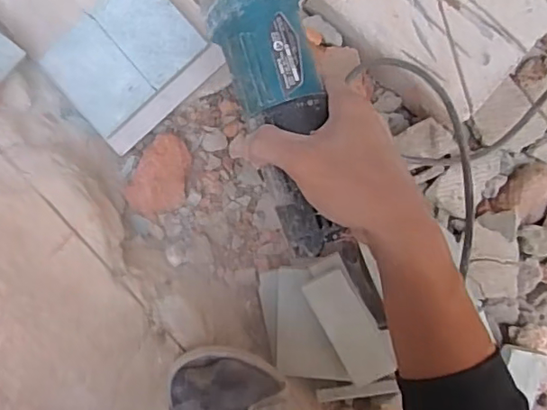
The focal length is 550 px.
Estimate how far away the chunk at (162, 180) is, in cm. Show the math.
Edges: (158, 134), (158, 215)
Physical size ≈ 8.0 cm
Size in the image = 215 - 134 = 81 px
Depth = focal length * physical size / size in the image = 550 * 8.0 / 81 = 54.3 cm
